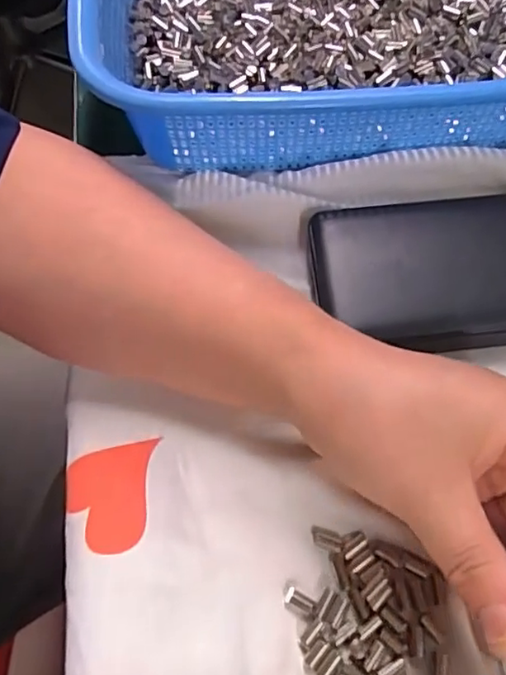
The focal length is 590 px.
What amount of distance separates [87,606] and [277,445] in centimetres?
9.6

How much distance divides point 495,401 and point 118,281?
149 mm

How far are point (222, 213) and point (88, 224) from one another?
0.073 meters

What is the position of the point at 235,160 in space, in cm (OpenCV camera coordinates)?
(-0.9, -9.3, 30.4)

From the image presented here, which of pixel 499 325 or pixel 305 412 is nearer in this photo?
pixel 305 412

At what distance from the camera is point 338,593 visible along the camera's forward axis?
240 mm

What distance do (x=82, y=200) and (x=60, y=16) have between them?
1.185m

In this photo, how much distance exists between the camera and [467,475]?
193 millimetres

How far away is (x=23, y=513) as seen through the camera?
43.4 centimetres

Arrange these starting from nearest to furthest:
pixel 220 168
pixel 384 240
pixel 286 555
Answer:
pixel 286 555, pixel 384 240, pixel 220 168

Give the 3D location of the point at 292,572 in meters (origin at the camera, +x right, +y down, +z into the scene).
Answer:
(0.016, 0.093, 0.247)

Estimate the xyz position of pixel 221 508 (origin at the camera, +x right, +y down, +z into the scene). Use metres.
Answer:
(-0.012, 0.069, 0.253)

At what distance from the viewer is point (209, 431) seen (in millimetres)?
260

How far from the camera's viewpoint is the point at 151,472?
0.262 m

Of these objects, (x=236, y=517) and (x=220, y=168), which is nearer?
(x=236, y=517)

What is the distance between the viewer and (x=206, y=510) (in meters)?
0.253

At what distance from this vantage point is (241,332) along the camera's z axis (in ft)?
0.747

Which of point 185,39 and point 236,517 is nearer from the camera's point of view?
point 236,517

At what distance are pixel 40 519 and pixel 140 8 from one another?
1.136ft

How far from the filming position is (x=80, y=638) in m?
0.243

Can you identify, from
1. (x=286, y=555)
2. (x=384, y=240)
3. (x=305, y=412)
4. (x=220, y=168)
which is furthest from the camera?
(x=220, y=168)

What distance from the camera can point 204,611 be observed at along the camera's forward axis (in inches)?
9.51

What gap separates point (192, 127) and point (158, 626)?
0.212 meters
